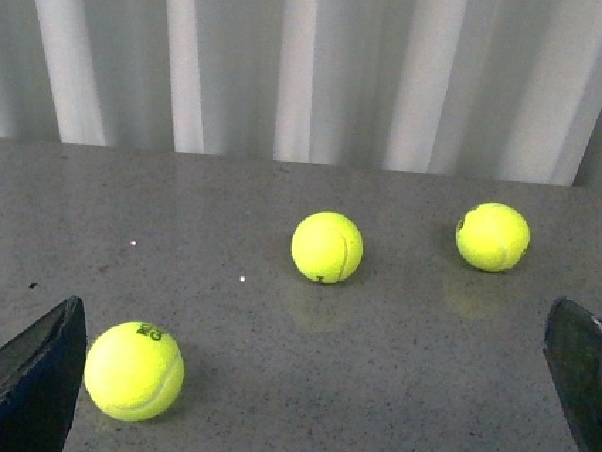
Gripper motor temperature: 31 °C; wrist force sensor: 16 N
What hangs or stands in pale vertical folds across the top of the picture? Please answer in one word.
Curtain
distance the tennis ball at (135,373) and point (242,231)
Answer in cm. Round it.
Point (242,231) lies at a distance from the tennis ball at (135,373) of about 26 centimetres.
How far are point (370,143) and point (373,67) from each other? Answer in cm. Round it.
The real-world distance between point (370,143) and point (373,67) is approximately 10 centimetres.
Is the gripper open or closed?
It is open.
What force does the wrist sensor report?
The wrist force sensor reports 16 N.
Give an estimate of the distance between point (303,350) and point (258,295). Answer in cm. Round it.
Point (258,295) lies at a distance from point (303,350) of about 8 centimetres.
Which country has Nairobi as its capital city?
Kenya
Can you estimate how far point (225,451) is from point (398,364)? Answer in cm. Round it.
Going straight from point (398,364) to point (225,451) covers 16 centimetres.
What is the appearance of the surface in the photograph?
The surface is dark grey, smooth and slightly reflective, with a few small specks.
